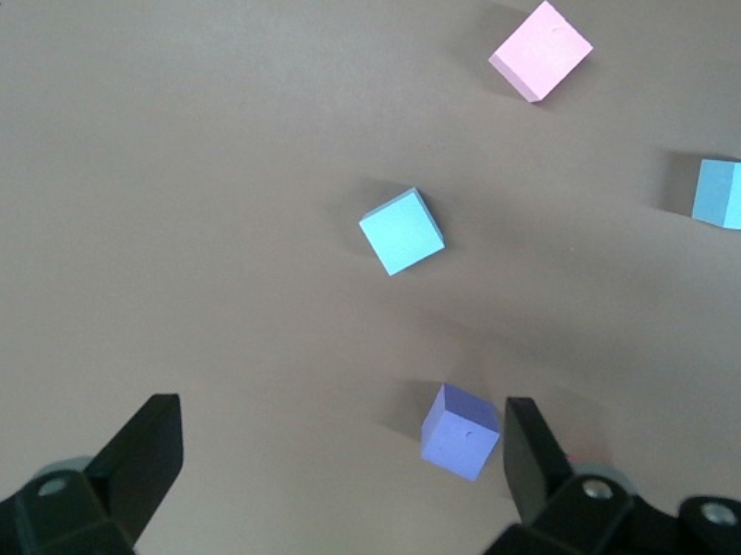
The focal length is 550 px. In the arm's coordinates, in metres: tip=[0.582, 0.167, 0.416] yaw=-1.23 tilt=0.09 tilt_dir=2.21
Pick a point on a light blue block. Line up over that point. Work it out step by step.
Light blue block: at (403, 232)
Where the gripper would land: (400, 242)
Error right in the image ≈ 0.003 m
Error up in the image ≈ 0.009 m
Image right, in the arm's axes = (cos(yaw), sin(yaw)) = (cos(-1.23), sin(-1.23)) = (0.334, -0.942)
Image up, in the arm's axes = (-sin(yaw), cos(yaw)) = (0.942, 0.334)
Move = error right * image right + error up * image up = 0.003 * (0.334, -0.942) + 0.009 * (0.942, 0.334) = (0.009, 0.000) m
Target = tip + move = (0.582, 0.167) + (0.009, 0.000) = (0.591, 0.167) m
Distance to move = sqrt(0.009^2 + 0.000^2) = 0.009 m
Already lined up (within 0.02 m)? 0.009 < 0.02, so yes
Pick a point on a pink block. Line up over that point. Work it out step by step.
Pink block: at (540, 53)
Where the gripper would land: (400, 242)
Error right in the image ≈ 0.128 m
Error up in the image ≈ 0.170 m
Image right, in the arm's axes = (cos(yaw), sin(yaw)) = (cos(-1.23), sin(-1.23)) = (0.334, -0.942)
Image up, in the arm's axes = (-sin(yaw), cos(yaw)) = (0.942, 0.334)
Move = error right * image right + error up * image up = 0.128 * (0.334, -0.942) + 0.170 * (0.942, 0.334) = (0.203, -0.064) m
Target = tip + move = (0.582, 0.167) + (0.203, -0.064) = (0.785, 0.103) m
Distance to move = sqrt(0.203^2 + (-0.064)^2) = 0.213 m
Already lined up (within 0.02 m)? 0.213 >= 0.02, so no
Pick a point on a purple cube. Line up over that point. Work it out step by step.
Purple cube: at (462, 421)
Where the gripper would land: (400, 242)
Error right in the image ≈ 0.059 m
Error up in the image ≈ -0.182 m
Image right, in the arm's axes = (cos(yaw), sin(yaw)) = (cos(-1.23), sin(-1.23)) = (0.334, -0.942)
Image up, in the arm's axes = (-sin(yaw), cos(yaw)) = (0.942, 0.334)
Move = error right * image right + error up * image up = 0.059 * (0.334, -0.942) + (-0.182) * (0.942, 0.334) = (-0.152, -0.116) m
Target = tip + move = (0.582, 0.167) + (-0.152, -0.116) = (0.430, 0.051) m
Distance to move = sqrt((-0.152)^2 + (-0.116)^2) = 0.191 m
Already lined up (within 0.02 m)? 0.191 >= 0.02, so no
